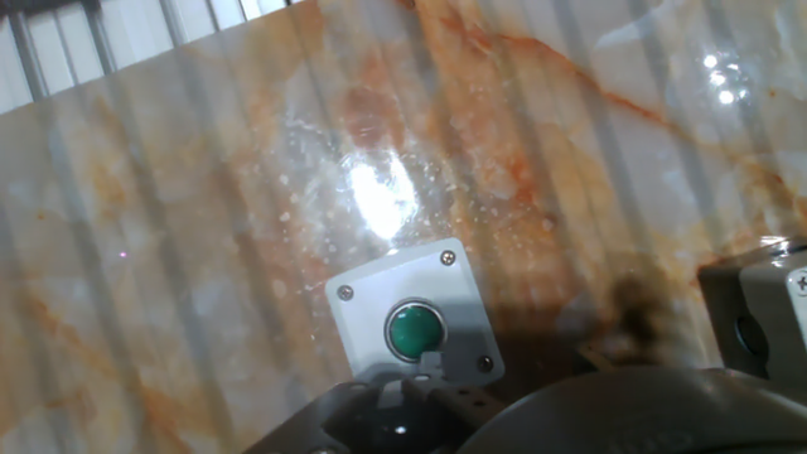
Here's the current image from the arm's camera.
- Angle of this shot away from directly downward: 3°
